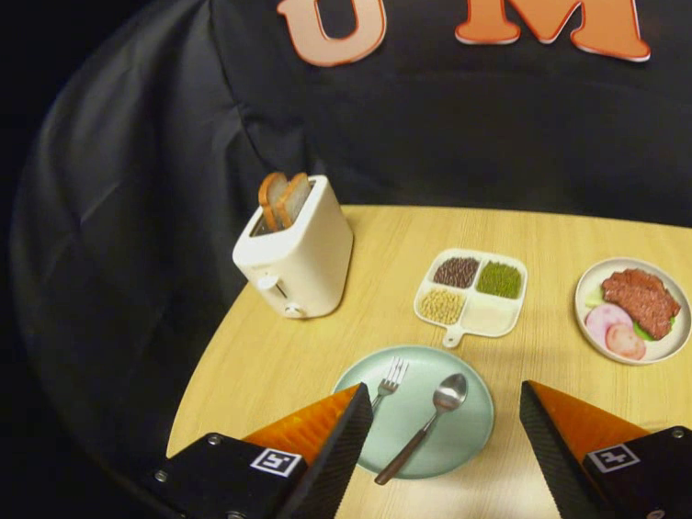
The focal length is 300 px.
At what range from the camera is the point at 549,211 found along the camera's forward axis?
0.583 meters

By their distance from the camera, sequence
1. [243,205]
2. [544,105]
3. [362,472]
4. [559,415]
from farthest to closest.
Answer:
1. [243,205]
2. [544,105]
3. [362,472]
4. [559,415]

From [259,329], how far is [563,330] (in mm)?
484

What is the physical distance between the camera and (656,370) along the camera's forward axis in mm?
203

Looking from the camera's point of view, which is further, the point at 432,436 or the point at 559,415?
the point at 432,436

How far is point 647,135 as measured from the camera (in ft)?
0.980

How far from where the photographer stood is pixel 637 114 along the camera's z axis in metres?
0.283

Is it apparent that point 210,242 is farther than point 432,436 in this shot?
Yes

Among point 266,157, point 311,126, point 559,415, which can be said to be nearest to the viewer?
point 559,415

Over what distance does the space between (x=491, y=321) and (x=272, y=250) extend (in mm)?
315

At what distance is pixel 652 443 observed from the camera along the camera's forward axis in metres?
0.035

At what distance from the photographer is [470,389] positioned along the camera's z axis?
30.5 centimetres

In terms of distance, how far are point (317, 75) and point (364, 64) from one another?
0.440 ft

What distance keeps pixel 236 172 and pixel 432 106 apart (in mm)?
620

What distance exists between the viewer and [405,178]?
74.0cm

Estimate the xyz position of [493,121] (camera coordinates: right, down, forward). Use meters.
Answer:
(0.266, -0.321, 0.486)

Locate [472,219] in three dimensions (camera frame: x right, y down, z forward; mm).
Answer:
(252, -97, 565)

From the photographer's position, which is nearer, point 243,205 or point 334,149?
point 334,149

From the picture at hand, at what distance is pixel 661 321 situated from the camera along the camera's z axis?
226mm

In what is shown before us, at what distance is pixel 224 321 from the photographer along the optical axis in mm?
545

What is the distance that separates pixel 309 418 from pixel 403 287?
1.288 feet

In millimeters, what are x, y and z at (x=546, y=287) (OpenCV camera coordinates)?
(299, 51, 381)

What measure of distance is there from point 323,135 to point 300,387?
26.82 inches
